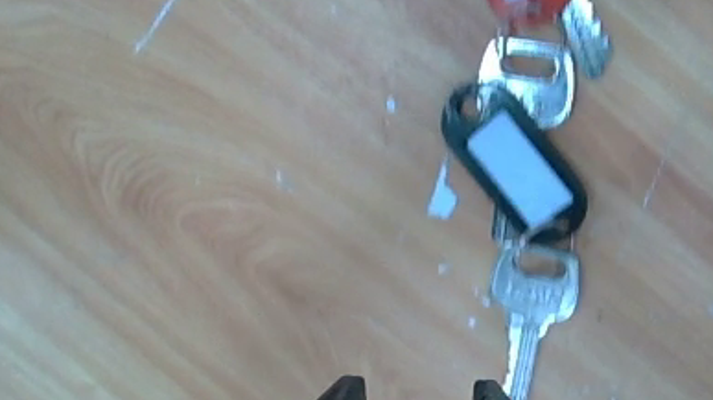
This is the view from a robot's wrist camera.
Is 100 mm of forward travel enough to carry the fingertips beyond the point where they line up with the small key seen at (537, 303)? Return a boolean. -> True
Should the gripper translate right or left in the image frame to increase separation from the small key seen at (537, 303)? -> left
